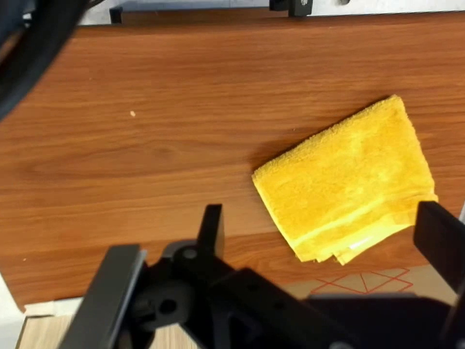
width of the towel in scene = 0.19 m
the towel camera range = 0.42 m
